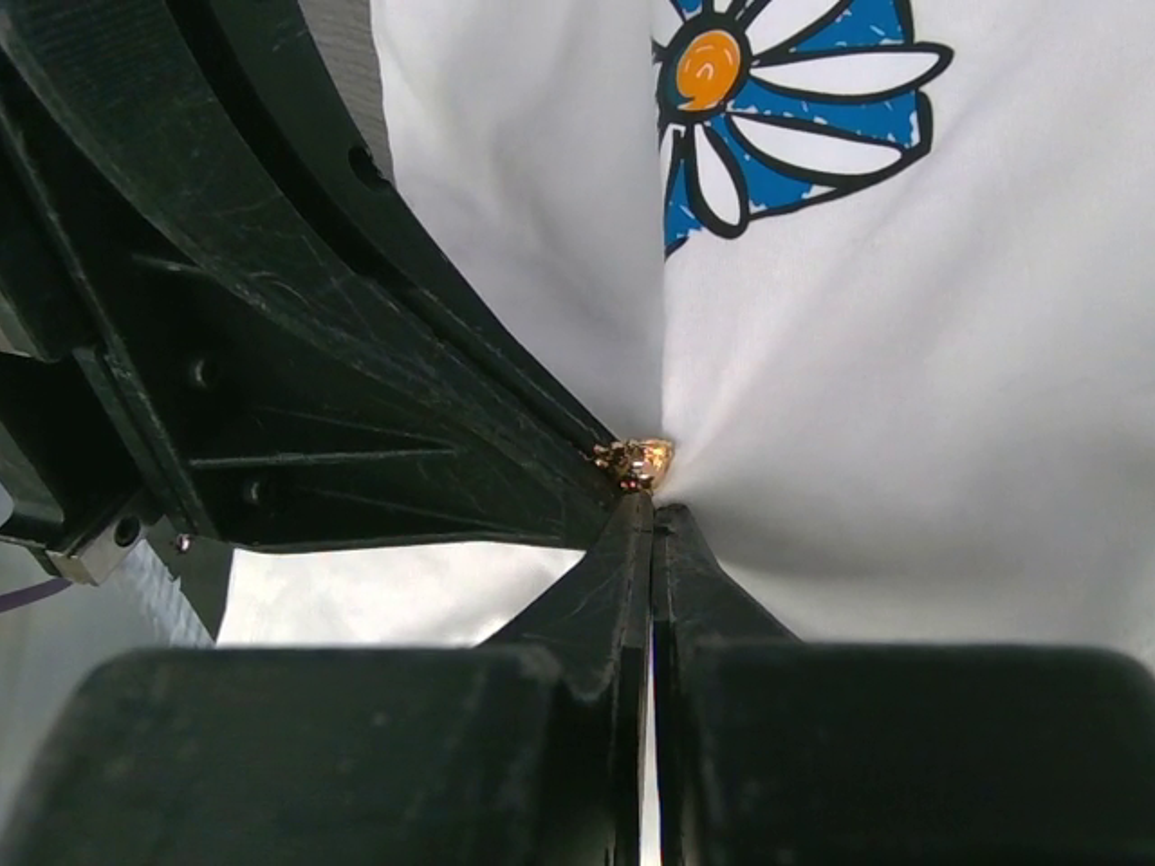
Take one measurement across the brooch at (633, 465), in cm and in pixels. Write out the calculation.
Physical span ≈ 1.4 cm
Edge pixels: (598, 465), (670, 465)
Span in the image = 670 − 598 = 72 px
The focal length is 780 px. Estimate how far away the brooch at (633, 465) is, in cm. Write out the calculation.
Distance from the camera = focal length × physical span ÷ span in the image = 780 × 1.4 ÷ 72 = 15.2 cm
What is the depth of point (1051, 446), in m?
0.128
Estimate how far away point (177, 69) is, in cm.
10.4
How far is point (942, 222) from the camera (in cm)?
13.7
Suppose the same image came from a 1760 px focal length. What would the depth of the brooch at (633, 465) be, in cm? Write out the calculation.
Distance from the camera = focal length × physical span ÷ span in the image = 1760 × 1.4 ÷ 72 = 34.2 cm
